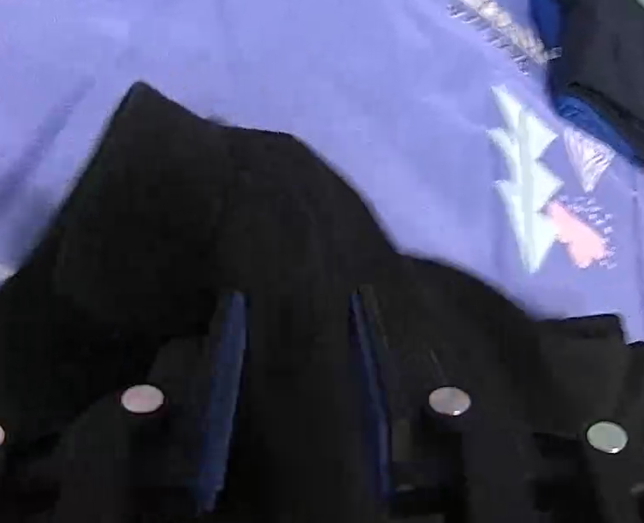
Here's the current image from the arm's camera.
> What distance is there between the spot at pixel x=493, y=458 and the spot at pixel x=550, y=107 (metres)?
0.455 metres
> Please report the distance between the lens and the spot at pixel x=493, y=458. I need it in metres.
0.075 metres
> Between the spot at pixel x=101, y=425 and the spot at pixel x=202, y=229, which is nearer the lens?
the spot at pixel x=101, y=425
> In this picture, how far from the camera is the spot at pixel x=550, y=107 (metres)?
0.450 metres
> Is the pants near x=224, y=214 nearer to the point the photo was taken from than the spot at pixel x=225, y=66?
yes
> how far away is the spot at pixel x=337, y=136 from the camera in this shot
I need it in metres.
0.289 metres
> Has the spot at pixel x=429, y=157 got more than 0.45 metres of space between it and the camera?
no
